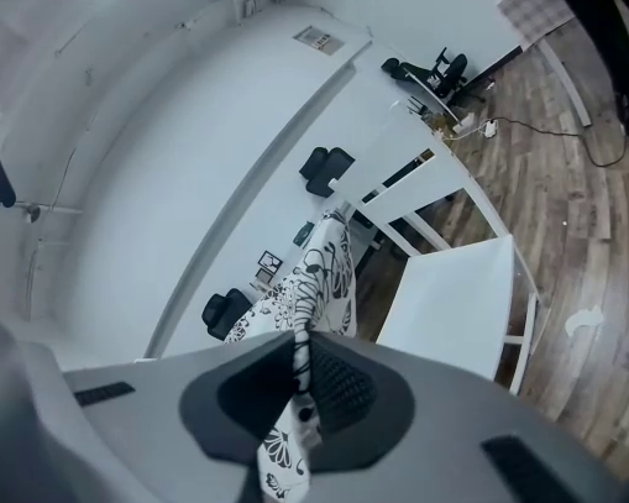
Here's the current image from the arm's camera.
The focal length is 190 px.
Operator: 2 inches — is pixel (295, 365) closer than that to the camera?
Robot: No
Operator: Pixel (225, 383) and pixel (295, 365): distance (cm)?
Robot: 4.9 centimeters
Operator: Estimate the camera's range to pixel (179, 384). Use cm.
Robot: 4.8 centimeters
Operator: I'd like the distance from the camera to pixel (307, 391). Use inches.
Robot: 3.8 inches
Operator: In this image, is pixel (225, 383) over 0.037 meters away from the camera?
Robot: Yes
